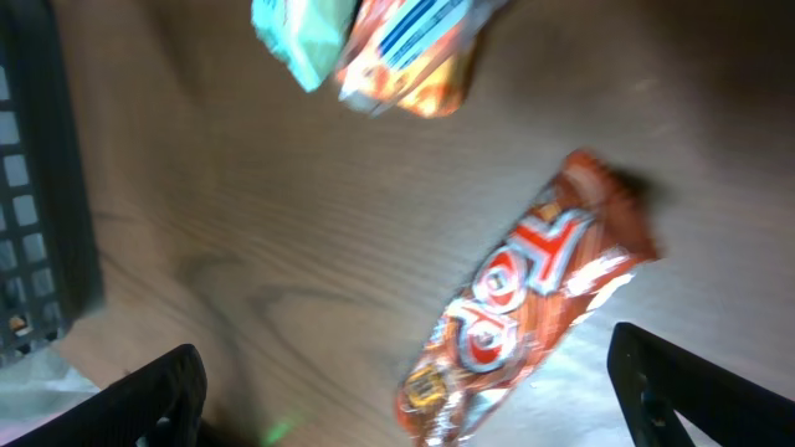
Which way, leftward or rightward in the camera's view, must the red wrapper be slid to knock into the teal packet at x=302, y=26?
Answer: Leftward
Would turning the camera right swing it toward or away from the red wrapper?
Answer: Toward
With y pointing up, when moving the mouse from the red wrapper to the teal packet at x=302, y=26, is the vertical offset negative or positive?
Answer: Positive
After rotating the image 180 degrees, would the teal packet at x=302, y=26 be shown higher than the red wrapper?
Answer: No
